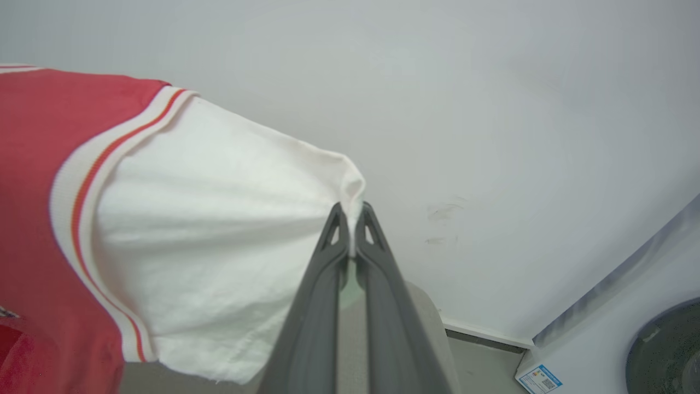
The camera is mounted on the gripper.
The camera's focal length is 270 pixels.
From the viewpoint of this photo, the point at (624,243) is 26.5 inches away.
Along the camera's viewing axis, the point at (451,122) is 21.9 inches out.
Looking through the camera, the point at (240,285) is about 5.3 inches away.
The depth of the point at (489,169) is 23.7 inches.
